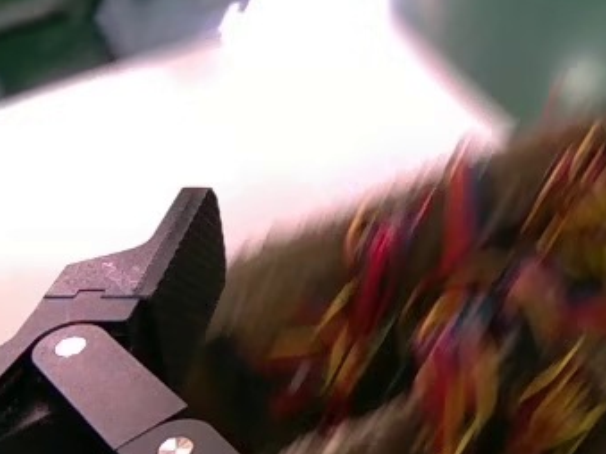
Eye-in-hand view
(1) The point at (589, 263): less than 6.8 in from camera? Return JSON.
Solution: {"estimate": false}
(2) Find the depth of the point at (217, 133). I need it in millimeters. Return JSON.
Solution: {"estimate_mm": 923}
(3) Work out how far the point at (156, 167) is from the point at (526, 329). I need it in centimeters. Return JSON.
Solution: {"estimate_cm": 61.7}
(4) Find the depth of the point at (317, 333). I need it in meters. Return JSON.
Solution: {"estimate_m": 0.387}
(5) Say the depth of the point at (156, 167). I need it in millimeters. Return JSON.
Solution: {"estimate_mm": 903}
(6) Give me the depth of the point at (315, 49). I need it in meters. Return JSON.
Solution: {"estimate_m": 1.013}
